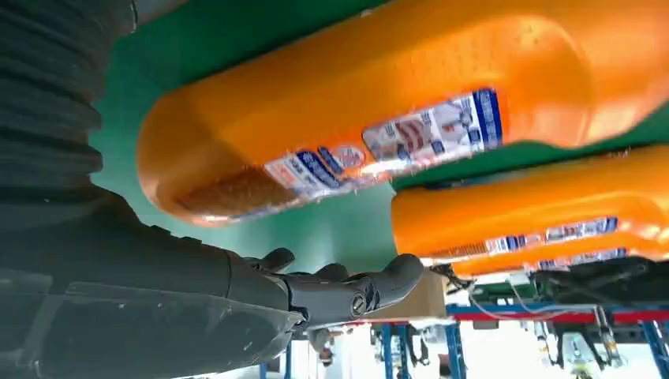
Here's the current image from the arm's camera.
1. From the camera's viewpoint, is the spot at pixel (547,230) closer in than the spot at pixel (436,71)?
No.
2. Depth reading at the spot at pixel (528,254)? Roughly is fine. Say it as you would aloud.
Three hundred sixty-nine millimetres.
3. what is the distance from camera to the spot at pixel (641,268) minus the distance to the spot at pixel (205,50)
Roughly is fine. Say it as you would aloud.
Four hundred twenty-two millimetres.
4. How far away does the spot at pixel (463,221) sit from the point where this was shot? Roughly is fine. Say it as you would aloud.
Two hundred eighty-seven millimetres.
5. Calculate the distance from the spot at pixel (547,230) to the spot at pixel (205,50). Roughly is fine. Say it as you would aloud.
Two hundred eighty millimetres.
